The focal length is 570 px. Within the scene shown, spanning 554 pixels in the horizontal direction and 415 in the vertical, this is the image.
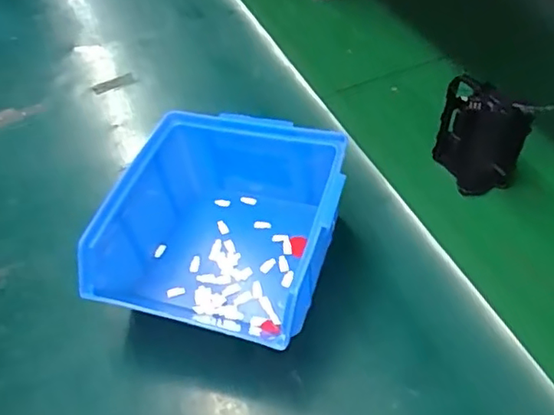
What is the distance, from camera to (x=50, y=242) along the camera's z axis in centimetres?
38.9

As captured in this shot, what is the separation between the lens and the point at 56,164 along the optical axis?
0.452m

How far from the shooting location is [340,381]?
30.5 centimetres

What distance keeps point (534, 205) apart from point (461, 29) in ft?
1.283

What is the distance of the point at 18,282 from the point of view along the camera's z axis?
0.371 meters

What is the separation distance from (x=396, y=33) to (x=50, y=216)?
34.6 cm

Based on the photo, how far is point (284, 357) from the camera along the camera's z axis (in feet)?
1.042

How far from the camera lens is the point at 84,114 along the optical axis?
0.490 meters

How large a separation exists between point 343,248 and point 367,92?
0.627 ft

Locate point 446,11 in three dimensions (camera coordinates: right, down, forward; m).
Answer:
(0.211, -0.244, 0.720)

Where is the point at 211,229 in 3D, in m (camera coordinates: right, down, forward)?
(-0.044, 0.015, 0.381)

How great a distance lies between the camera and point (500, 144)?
0.406 metres

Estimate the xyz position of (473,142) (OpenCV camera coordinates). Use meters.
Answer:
(0.139, -0.046, 0.410)

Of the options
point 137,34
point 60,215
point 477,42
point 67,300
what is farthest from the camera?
point 477,42

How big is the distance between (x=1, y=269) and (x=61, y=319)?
0.071 meters

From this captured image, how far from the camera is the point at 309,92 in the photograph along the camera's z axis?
47.6 cm

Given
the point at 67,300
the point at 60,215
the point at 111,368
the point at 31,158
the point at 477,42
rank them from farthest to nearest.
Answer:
1. the point at 477,42
2. the point at 31,158
3. the point at 60,215
4. the point at 67,300
5. the point at 111,368

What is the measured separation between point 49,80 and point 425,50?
350 millimetres

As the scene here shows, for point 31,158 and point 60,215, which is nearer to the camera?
point 60,215

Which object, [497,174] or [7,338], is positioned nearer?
[7,338]

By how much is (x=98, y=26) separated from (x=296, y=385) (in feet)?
1.534

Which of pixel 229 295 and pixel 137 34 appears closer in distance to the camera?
pixel 229 295

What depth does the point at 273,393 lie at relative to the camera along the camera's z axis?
0.304m
